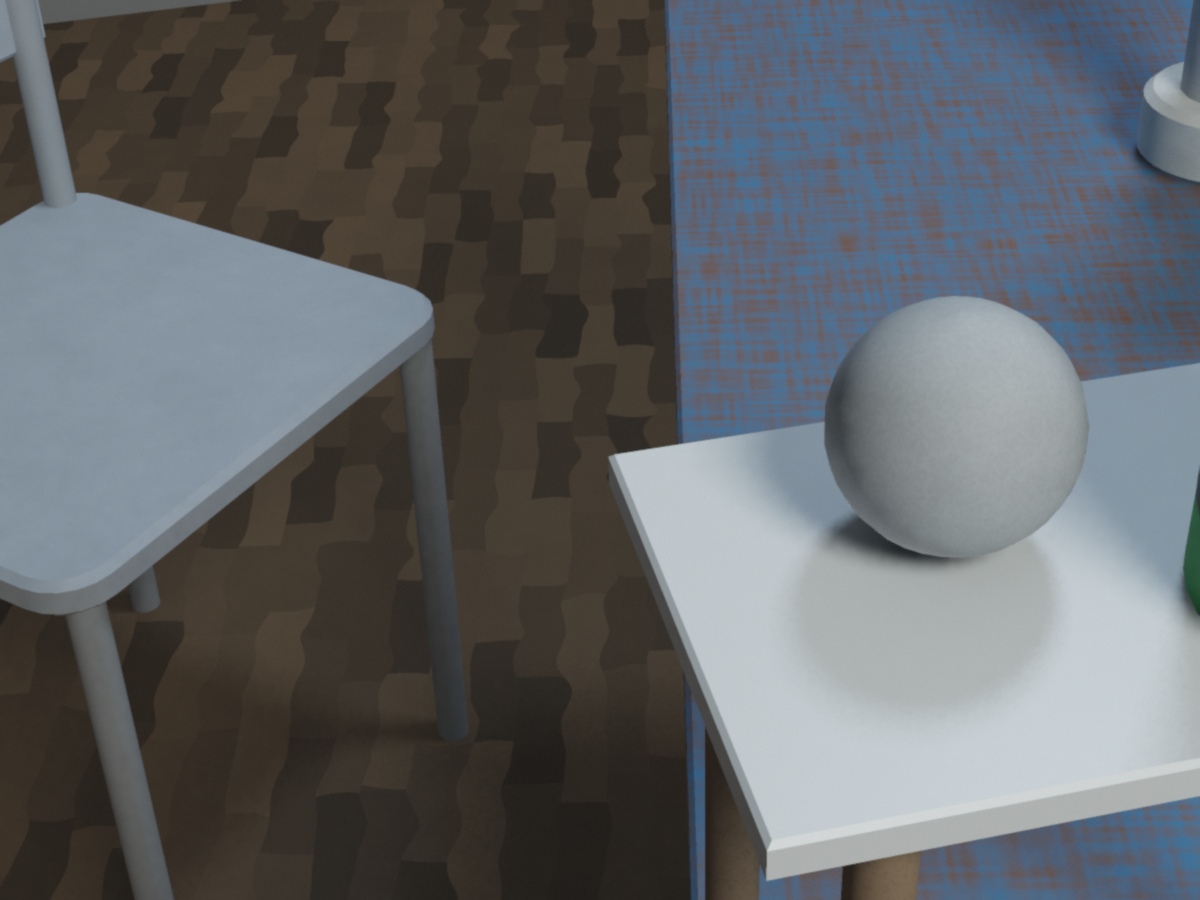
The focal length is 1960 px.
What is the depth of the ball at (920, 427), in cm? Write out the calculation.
Physical size: about 4.2 cm
Edge pixels: (824, 427), (1088, 427)
Size in the image = 1088 - 824 = 264 px
Distance from the camera = focal length * physical size / size in the image = 1960 * 4.2 / 264 = 31.2 cm
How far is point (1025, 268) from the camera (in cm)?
87.9
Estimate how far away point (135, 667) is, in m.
1.910
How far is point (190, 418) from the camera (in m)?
1.436
